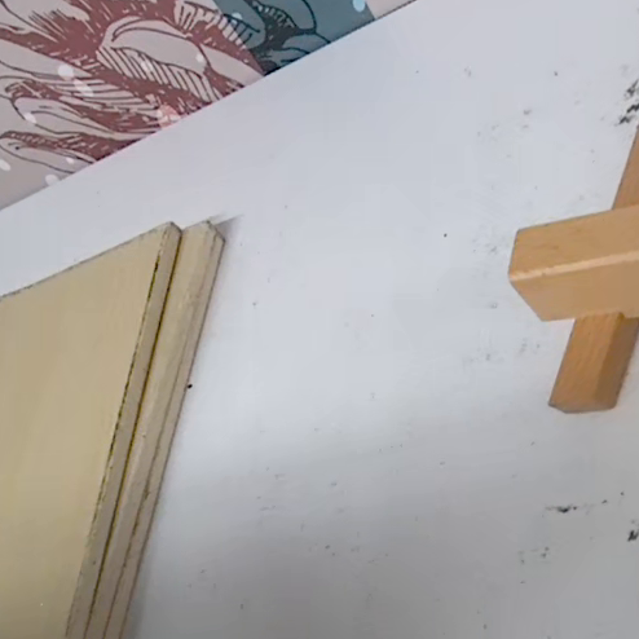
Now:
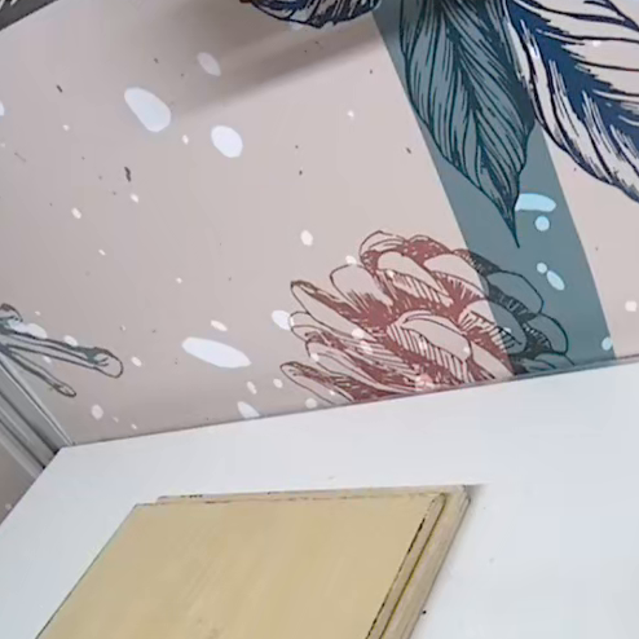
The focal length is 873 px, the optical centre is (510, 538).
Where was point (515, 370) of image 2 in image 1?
[263, 69]
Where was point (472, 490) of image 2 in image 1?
[222, 227]
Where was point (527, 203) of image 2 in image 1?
out of view
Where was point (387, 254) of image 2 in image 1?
out of view
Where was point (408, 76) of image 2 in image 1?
out of view
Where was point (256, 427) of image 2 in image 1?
out of view
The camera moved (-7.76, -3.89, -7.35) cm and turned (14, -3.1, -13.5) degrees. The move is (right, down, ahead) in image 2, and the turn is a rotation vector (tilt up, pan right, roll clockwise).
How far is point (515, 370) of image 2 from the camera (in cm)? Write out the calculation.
In image 1: (263, 69)
Lens distortion: small, but non-square pixels can throw off triangulation
Depth by eye: about 70.3 cm
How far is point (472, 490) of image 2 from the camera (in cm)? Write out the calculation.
In image 1: (222, 227)
Lens distortion: small, but non-square pixels can throw off triangulation
Depth by eye: about 59.2 cm
